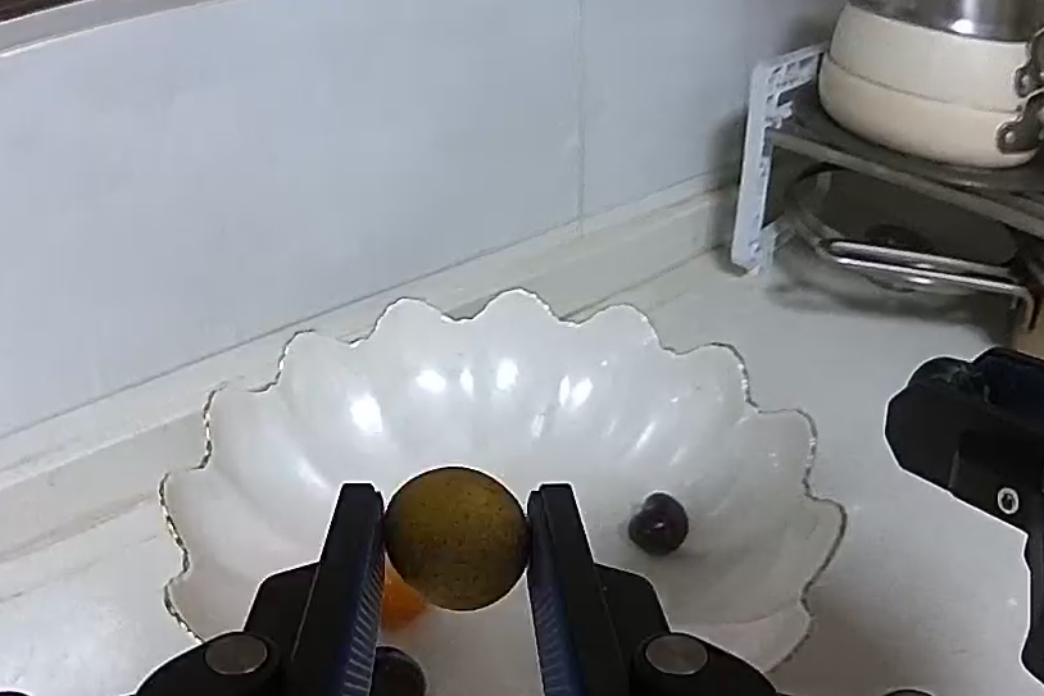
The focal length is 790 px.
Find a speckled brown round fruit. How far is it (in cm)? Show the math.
Position in the image: (452, 524)
Edge pixels: (405, 484), (509, 589)
Size in the image = √((509 - 405)² + (589 - 484)²) = 148 px
Physical size ≈ 2.2 cm
Depth = focal length × physical size / size in the image = 790 × 2.2 / 148 = 11.7 cm
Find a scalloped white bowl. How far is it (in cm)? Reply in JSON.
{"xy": [516, 392], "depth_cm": 42.8}
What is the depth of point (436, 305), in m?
0.483
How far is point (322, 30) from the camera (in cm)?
37.5
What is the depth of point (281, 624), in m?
0.084
